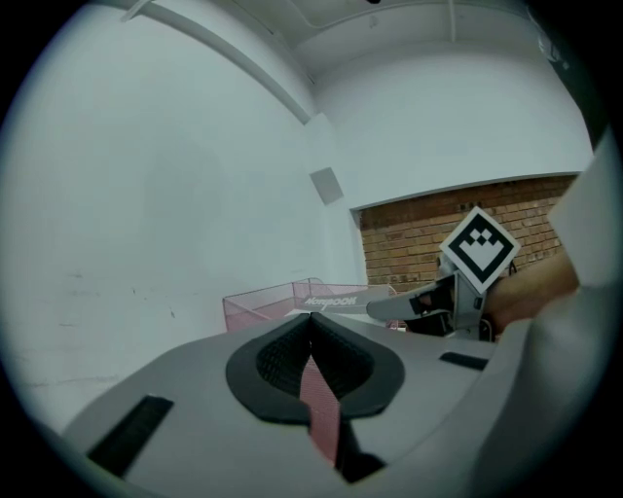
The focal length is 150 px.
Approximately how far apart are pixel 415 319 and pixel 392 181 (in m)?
0.845

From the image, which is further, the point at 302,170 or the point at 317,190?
the point at 317,190

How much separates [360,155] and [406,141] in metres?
0.305

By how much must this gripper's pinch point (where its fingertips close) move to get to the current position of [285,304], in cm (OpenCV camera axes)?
(-8.1, 11.5, 29.6)

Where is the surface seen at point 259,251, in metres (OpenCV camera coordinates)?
(-0.164, 0.014, 0.452)

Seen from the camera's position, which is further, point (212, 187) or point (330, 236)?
point (330, 236)

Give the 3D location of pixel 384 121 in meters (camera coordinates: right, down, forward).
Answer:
(0.497, -0.847, 0.739)

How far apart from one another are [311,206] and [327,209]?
0.520 ft

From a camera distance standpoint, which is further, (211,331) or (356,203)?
(356,203)

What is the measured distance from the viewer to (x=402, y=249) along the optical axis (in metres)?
0.840

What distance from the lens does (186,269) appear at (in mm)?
265

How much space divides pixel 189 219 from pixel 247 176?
24.6cm

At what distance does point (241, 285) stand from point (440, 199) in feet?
3.691

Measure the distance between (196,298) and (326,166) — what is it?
2.752 feet

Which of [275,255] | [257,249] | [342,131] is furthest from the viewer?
[342,131]

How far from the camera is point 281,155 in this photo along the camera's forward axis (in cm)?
61.6

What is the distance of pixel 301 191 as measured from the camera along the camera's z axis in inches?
28.15

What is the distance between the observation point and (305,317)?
0.324ft

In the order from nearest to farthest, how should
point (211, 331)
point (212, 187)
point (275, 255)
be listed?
1. point (211, 331)
2. point (212, 187)
3. point (275, 255)

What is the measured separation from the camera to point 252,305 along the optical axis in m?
0.357

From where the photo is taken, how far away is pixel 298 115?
0.786 m

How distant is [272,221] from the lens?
0.518 meters

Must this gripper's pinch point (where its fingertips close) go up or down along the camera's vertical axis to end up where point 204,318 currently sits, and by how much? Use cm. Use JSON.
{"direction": "down", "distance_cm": 11.3}

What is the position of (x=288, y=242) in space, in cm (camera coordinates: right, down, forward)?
(-8.9, -1.8, 58.1)

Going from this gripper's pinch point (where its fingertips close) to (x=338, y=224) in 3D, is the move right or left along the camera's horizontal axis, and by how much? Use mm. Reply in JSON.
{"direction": "right", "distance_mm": 157}

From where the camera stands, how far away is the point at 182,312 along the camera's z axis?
0.239 m

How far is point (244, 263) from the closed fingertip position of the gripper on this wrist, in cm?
35.1
